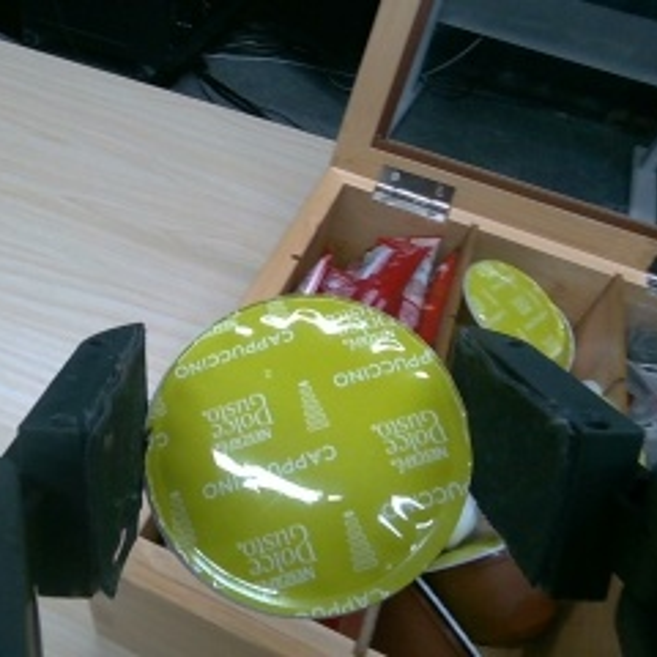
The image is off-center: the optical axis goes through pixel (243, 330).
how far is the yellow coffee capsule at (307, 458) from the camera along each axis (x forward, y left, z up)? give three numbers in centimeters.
8.0, -0.9, -1.7
